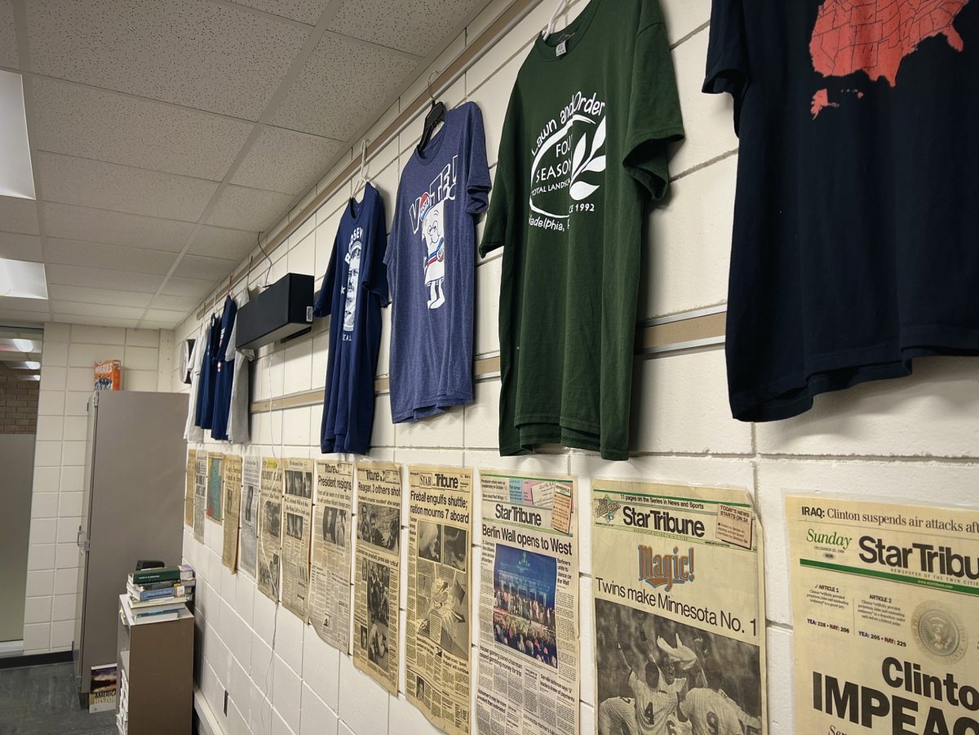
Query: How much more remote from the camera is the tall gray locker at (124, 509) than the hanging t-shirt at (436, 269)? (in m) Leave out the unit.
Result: 2.56
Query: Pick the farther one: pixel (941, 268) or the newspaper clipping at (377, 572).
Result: newspaper clipping at (377, 572)
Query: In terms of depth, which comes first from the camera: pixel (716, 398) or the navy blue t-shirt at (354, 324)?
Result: pixel (716, 398)
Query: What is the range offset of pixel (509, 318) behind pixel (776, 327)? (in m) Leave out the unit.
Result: 0.43
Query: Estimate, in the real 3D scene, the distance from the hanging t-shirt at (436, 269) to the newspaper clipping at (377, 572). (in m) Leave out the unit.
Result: 0.82
